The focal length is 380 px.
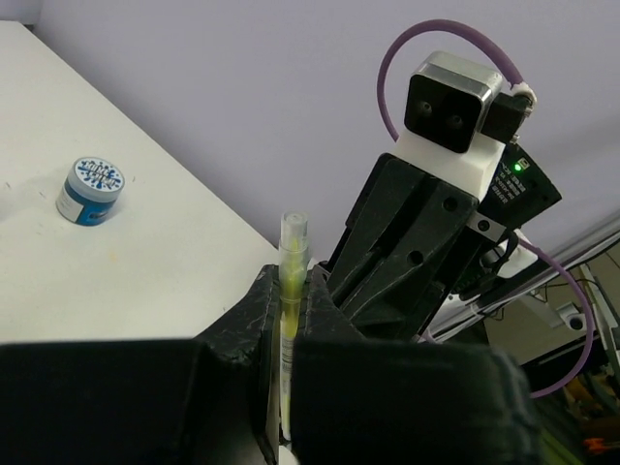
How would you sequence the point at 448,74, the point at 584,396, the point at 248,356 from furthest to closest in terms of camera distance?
the point at 584,396
the point at 448,74
the point at 248,356

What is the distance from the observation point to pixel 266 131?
0.715 metres

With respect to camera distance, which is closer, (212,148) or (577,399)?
(212,148)

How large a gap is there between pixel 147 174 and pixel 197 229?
0.420ft

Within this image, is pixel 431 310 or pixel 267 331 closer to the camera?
pixel 267 331

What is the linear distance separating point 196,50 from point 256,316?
0.707 meters

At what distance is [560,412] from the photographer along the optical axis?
3.654m

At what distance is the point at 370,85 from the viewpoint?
63.8 centimetres

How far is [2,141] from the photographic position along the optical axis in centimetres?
51.0

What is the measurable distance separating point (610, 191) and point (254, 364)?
74.7cm

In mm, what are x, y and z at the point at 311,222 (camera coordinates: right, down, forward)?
(3, -28, 782)

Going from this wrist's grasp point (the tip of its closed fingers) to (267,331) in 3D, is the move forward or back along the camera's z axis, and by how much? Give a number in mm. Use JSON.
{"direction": "back", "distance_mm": 64}

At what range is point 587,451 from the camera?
3.439 meters

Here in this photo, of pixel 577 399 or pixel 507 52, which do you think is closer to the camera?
pixel 507 52

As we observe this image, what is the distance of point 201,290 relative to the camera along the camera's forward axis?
0.578m

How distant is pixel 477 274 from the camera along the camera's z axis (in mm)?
325

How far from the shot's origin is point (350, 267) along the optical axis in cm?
19.1

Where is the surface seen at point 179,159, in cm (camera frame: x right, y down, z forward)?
(-26.9, -15.8, 78.2)

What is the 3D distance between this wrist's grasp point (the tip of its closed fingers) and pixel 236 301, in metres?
0.484

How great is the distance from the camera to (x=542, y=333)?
3157 millimetres

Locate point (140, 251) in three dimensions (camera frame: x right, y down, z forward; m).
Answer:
(-0.245, 0.022, 0.549)

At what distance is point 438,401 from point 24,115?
0.714 m

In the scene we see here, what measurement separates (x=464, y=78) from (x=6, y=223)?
20.11 inches

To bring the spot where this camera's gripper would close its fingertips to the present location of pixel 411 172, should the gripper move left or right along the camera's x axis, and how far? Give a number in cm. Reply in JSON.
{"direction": "right", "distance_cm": 6.1}

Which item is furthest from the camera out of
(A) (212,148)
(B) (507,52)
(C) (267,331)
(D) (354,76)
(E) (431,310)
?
(A) (212,148)

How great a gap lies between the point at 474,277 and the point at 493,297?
0.404 metres

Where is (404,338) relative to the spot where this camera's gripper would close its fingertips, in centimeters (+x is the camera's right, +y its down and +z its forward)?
(6.1, 4.3, 7.1)
